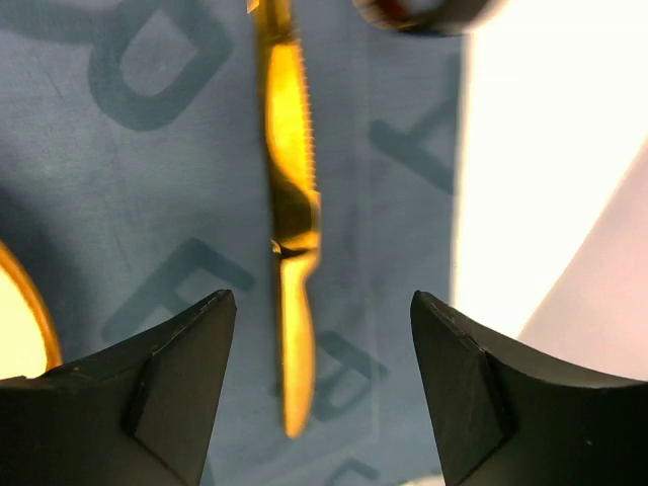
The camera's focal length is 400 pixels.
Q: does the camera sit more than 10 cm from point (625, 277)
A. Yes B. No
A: A. Yes
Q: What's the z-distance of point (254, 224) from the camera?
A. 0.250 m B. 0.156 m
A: B. 0.156 m
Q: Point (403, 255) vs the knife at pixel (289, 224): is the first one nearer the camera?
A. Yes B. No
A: B. No
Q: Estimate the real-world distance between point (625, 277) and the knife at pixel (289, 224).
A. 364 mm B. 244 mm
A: B. 244 mm
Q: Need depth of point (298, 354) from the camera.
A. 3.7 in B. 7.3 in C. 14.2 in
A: B. 7.3 in
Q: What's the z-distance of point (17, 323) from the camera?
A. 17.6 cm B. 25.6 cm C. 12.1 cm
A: C. 12.1 cm
